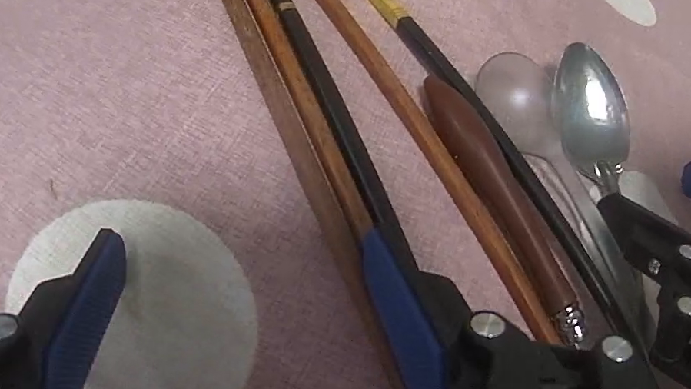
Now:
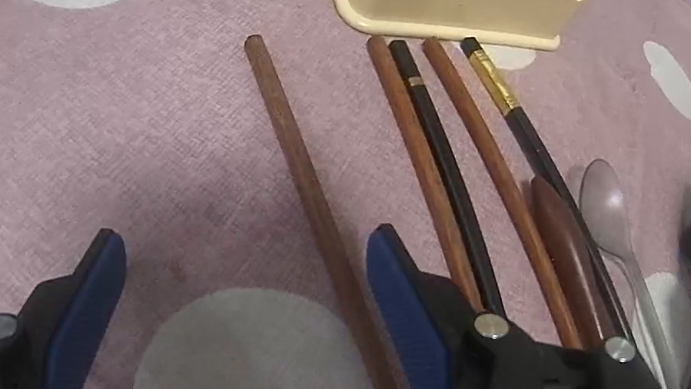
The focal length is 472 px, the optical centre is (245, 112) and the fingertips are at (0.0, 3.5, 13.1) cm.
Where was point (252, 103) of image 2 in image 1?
[129, 46]
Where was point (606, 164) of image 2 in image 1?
[520, 61]
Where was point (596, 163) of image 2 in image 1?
[502, 56]
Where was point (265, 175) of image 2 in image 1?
[136, 103]
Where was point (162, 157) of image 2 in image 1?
[46, 100]
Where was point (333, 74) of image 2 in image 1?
[210, 13]
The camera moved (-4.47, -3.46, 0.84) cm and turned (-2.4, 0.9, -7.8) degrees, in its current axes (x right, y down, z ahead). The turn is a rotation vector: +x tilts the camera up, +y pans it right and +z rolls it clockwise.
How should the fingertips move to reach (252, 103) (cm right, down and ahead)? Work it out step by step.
Match in image 1: (129, 46)
Lens distortion: small
With the camera's turn undone = (129, 46) rotated by (2.4, -0.9, 7.8) degrees = (132, 10)
Parallax in x = 132 - 252 = -120 px
Pixels from centre = 132 - 245 = -113 px
Depth = (focal length * move right - pixels from centre * move ahead) / parallax = (472 * (-4.47) - (-113) * 0.84) / (-120) = (-2109.84 - (-94.92)) / (-120) = -2014.92 / (-120) = 16.8 cm
Right of the camera = (x - centre x) * depth / focal length = (252 - 245) * 16.8 / 472 = 0.2 cm
Down from the camera = (y - centre y) * depth / focal length = (103 - 112) * 16.8 / 472 = -0.3 cm
From the fingertips = (right, down, depth) - fingertips = (0.2, -0.3, 16.8) - (0.0, 3.5, 13.1) = (0.2, -3.8, 3.7) cm
Between the fingers? no
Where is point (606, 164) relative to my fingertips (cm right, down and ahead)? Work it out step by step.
Match in image 1: (520, 61)
Lens distortion: too large to triangulate
Depth: about 15.9 cm
Right of the camera: about 15.6 cm
Down from the camera: about 2.2 cm
From the fingertips = (right, down, depth) - fingertips = (15.6, 2.2, 15.9) - (0.0, 3.5, 13.1) = (15.6, -1.3, 2.8) cm
Between the fingers? no
